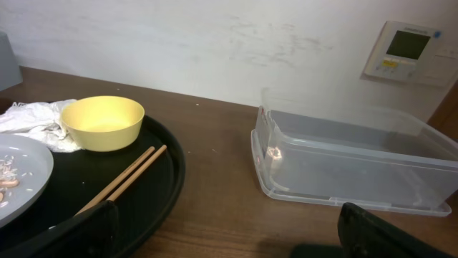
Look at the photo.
(1) If you stood in front of the camera, facing it, which way, left or right, would you turn your head to look straight at the bowl at (102, 118)?
Solution: Right.
(2) Which half of the frame is the better place to drop a tool that must not touch the part of the tray at (86, 169), left or right?
Solution: Right.
(3) Facing the lens head-on, would the white napkin at (31, 120) be off to your left or right?
Solution: Right.
